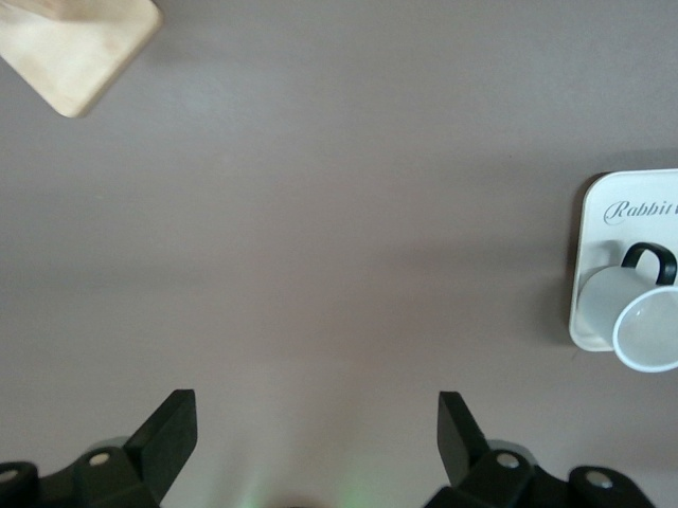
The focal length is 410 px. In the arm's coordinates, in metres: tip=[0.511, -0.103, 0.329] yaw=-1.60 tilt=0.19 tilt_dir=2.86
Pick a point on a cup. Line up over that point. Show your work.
Cup: at (627, 307)
Where the gripper would land: (346, 234)
Offset right in the image ≈ 0.287 m
Offset up in the image ≈ -0.060 m
Image right, in the arm's axes = (cos(yaw), sin(yaw)) = (cos(-1.60), sin(-1.60)) = (-0.029, -1.000)
Image up, in the arm's axes = (-sin(yaw), cos(yaw)) = (1.000, -0.029)
Move = offset right * image right + offset up * image up = 0.287 * (-0.029, -1.000) + (-0.060) * (1.000, -0.029) = (-0.068, -0.285) m
Goal = tip + move = (0.511, -0.103) + (-0.068, -0.285) = (0.443, -0.388) m
Length of the move = sqrt((-0.068)^2 + (-0.285)^2) = 0.293 m
Lined up already (within 0.02 m)? 0.293 >= 0.02, so no
